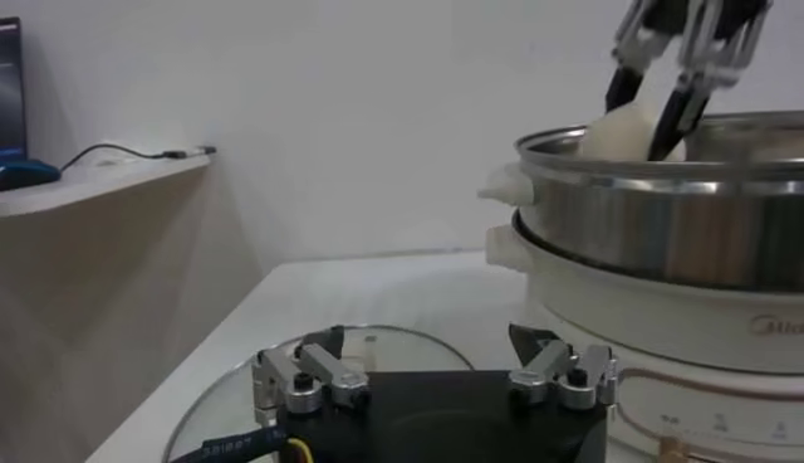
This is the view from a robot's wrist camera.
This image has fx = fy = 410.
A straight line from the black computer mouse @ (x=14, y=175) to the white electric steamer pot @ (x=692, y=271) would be 668 mm long.
